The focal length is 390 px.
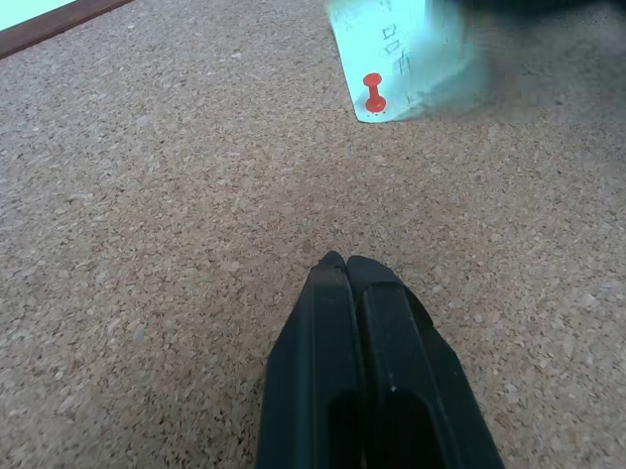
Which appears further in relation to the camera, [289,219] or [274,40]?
[274,40]

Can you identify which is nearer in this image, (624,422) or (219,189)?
(624,422)

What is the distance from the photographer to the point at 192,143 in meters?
0.136

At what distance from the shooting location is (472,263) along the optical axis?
108 millimetres

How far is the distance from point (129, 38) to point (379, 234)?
151mm

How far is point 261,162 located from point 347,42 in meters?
0.082

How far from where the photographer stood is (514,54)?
171 mm

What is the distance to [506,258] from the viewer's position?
110mm

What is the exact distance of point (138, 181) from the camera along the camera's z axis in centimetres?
12.5

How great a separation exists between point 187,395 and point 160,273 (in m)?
0.034

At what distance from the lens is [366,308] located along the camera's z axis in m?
0.071

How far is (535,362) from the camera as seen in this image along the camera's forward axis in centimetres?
9.2

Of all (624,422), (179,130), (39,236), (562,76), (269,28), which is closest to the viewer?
(624,422)

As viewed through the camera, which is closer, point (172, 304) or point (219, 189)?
point (172, 304)

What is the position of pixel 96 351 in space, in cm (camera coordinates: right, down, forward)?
(-5.2, 2.8, 9.4)

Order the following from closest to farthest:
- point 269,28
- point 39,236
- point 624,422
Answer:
1. point 624,422
2. point 39,236
3. point 269,28

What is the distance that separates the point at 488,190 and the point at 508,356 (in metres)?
0.054

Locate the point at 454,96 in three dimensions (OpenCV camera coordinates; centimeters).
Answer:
(5.6, -5.4, 15.2)

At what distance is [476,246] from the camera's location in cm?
11.2

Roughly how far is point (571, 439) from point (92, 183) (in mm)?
147

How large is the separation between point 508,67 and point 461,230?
0.309 feet

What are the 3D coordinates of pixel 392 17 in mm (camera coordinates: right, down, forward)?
(38, -104, 185)

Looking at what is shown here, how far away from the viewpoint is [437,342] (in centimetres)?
7.0
